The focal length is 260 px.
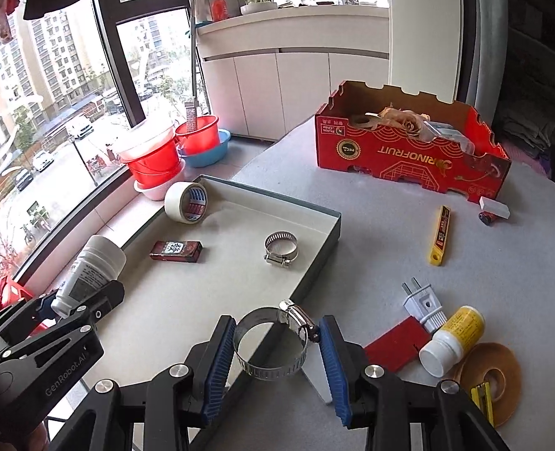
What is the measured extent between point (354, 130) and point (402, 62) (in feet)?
2.33

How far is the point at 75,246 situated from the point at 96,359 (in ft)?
4.88

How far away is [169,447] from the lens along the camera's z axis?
38 mm

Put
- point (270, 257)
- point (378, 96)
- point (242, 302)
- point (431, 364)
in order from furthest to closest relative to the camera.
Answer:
point (378, 96) → point (270, 257) → point (242, 302) → point (431, 364)

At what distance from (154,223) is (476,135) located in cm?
55.2

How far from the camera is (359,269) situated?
24.9cm

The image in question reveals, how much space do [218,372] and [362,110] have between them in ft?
1.83

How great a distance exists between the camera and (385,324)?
0.20m

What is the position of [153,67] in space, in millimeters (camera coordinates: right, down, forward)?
(-762, -1012, 1245)

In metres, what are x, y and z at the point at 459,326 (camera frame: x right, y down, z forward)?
(0.148, 0.076, 0.157)

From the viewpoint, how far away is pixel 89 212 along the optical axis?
3.867 ft

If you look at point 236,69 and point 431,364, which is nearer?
point 431,364

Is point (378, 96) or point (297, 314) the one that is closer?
point (297, 314)

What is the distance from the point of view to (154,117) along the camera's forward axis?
44.66 inches

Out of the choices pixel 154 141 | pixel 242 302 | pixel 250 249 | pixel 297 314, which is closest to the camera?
pixel 297 314

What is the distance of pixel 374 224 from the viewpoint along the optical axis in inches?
11.49

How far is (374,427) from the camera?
4.7 centimetres

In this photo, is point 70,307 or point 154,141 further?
point 154,141

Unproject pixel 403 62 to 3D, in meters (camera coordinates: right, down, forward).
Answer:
(0.448, -0.608, 0.713)

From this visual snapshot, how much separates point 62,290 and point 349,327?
0.774 ft

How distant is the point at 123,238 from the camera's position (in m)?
1.16

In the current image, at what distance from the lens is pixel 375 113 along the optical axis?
490 millimetres

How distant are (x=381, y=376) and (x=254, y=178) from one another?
1.145ft
